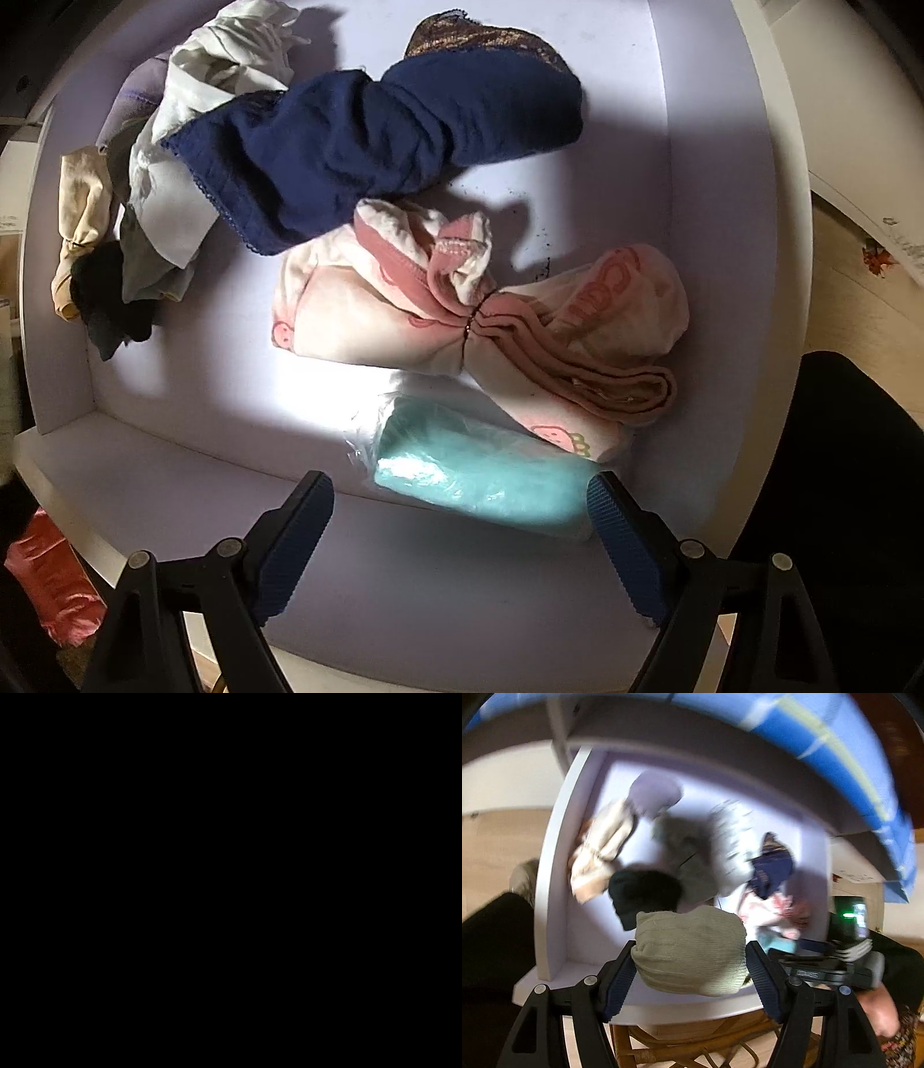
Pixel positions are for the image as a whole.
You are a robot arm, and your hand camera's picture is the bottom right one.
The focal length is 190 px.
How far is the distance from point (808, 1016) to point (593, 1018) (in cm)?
8.1

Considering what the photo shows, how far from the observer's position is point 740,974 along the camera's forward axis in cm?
10.5

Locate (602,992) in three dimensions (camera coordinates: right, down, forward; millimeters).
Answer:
(-41, 50, 66)

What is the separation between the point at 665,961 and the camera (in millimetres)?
98

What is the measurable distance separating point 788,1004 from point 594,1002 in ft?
0.277

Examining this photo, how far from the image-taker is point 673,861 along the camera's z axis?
285mm

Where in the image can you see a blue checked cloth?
[817,742]

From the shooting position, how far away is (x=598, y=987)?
0.070 m

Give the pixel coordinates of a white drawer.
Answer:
[554, 893]

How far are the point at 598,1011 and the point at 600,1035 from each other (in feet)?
0.056

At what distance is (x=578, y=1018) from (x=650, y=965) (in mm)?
55

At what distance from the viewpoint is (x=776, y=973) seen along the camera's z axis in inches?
3.11

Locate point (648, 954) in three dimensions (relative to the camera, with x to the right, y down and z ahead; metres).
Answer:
(-0.026, 0.042, 0.098)

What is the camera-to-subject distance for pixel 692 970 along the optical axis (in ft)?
0.323

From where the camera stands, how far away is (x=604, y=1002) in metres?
0.061

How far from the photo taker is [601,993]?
0.066m
